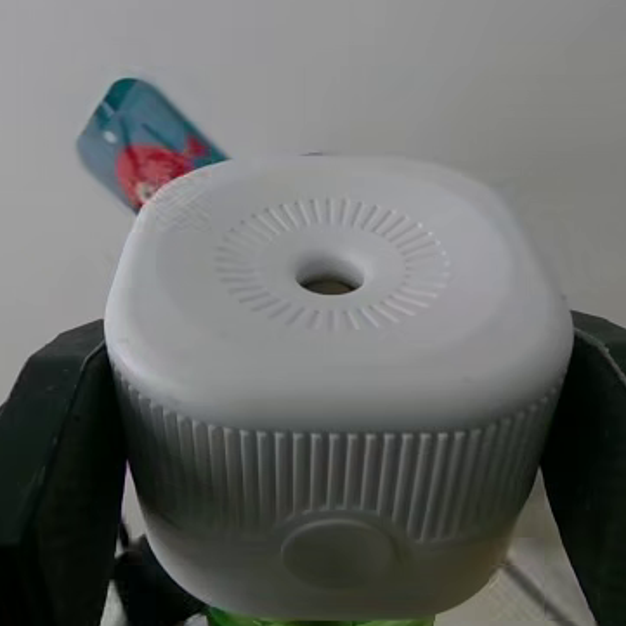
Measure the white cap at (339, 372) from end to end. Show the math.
Physical size ≈ 6.5 cm
Edges: (339, 158), (339, 619)
Size in the image = 619 - 158 = 461 px
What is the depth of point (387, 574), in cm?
8.1
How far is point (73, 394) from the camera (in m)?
0.072
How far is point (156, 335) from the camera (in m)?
0.074
